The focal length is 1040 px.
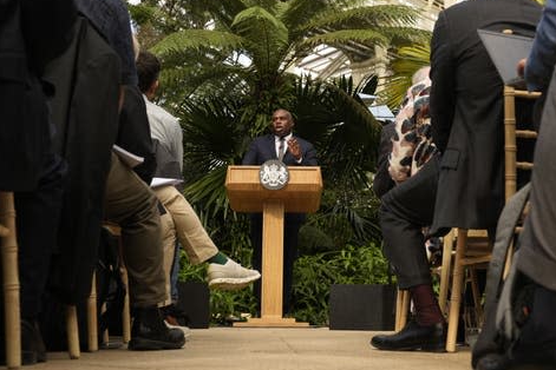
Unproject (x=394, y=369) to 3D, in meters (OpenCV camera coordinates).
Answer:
(0.30, 0.48, 2.69)

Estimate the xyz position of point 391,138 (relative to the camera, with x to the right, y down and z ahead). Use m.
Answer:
(0.53, -0.22, 4.82)

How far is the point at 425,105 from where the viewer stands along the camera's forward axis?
4.35 metres

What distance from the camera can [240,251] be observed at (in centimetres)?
1123

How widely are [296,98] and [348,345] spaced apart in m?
8.46

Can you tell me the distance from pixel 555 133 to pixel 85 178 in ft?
4.89

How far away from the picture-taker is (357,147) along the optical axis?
1238cm

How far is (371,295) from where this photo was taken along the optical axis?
24.4 ft

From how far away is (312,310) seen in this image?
1018 centimetres

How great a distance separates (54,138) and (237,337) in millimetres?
2536

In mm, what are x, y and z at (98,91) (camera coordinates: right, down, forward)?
(-537, -281, 3126)

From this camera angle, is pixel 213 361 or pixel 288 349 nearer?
pixel 213 361

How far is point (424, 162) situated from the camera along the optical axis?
436 cm

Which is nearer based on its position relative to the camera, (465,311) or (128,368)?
(128,368)

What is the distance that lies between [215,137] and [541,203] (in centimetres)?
1037

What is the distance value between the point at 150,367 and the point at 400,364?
0.71 meters

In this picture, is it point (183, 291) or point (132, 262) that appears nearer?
point (132, 262)

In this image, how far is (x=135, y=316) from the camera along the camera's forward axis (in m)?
3.69

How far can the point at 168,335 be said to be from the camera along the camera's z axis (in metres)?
3.71

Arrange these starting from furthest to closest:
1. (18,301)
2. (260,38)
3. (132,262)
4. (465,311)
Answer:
(260,38) → (465,311) → (132,262) → (18,301)

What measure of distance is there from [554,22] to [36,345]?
5.23 feet

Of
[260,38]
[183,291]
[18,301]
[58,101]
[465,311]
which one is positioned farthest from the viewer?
[260,38]

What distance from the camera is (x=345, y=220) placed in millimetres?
11721
